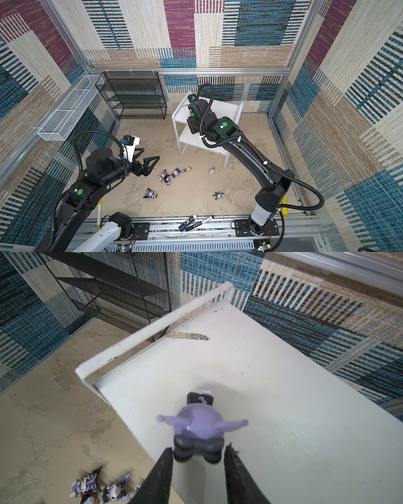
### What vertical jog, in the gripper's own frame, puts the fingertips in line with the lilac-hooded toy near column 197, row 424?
In the gripper frame, the vertical correction needed to align with the lilac-hooded toy near column 197, row 424 is 2.5 cm up.

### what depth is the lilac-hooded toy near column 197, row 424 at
The lilac-hooded toy near column 197, row 424 appears at a camera distance of 8.5 cm.

